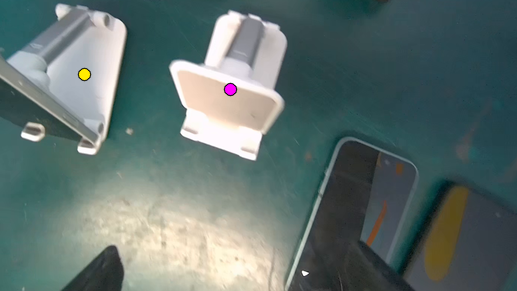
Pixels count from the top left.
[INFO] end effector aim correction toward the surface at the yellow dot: Left: 131 mm, up: 22 mm.
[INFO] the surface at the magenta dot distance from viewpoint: 141 mm.
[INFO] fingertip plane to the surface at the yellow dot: 164 mm.
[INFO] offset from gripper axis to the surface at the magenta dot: Right: 1 mm, up: 41 mm.
